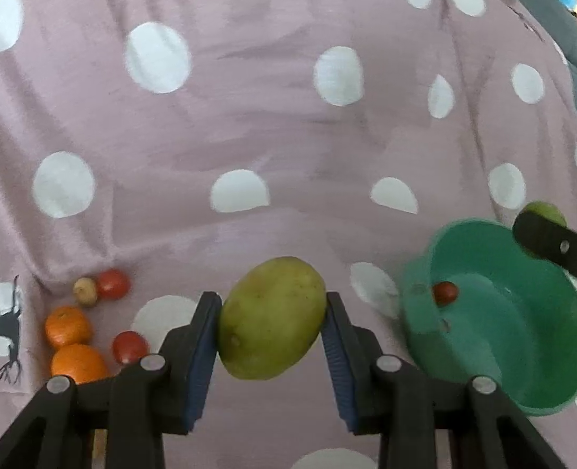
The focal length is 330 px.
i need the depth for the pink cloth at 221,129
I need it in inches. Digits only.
12.4
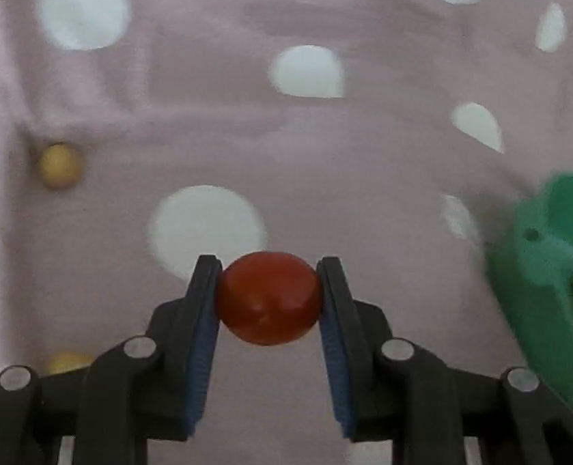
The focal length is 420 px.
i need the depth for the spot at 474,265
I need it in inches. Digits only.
10.1
